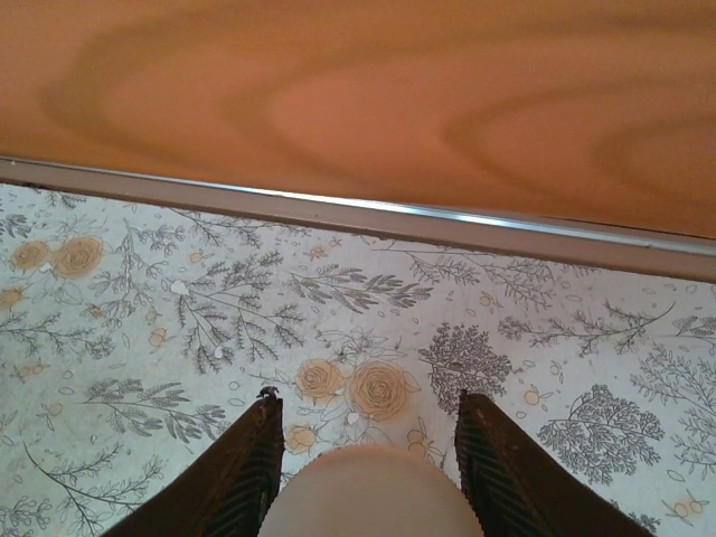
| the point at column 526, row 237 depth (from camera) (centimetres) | 34.9 |
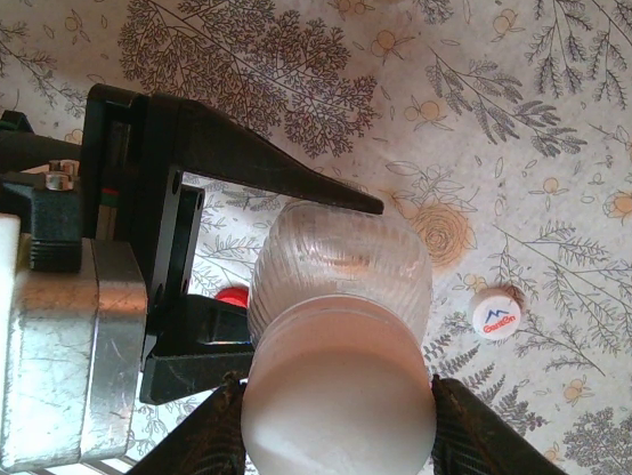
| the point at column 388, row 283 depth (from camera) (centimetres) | 15.4 |
